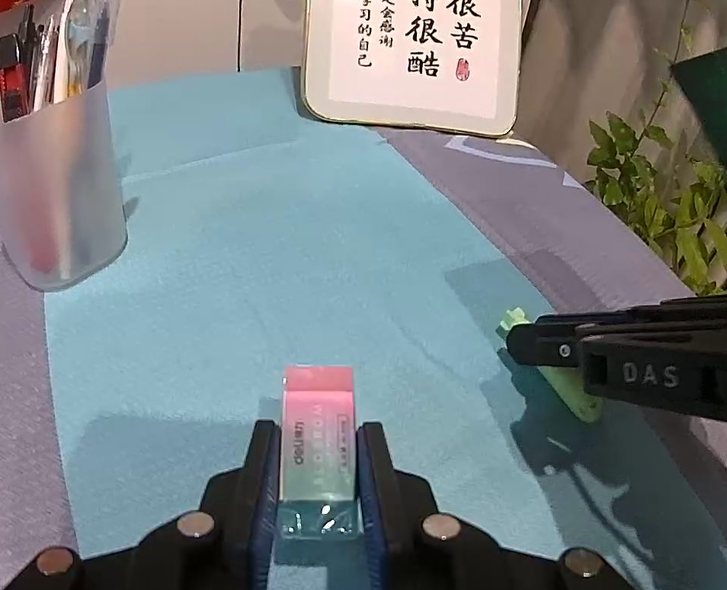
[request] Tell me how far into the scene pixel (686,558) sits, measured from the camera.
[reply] Around 0.148 m
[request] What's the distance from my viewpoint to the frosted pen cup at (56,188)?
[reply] Around 0.169 m
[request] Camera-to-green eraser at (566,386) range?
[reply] Around 0.191 m
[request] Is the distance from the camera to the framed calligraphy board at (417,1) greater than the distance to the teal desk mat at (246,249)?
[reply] Yes
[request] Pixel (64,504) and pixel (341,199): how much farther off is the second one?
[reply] Around 0.157 m
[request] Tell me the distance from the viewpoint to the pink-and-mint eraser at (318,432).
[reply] Around 0.115 m
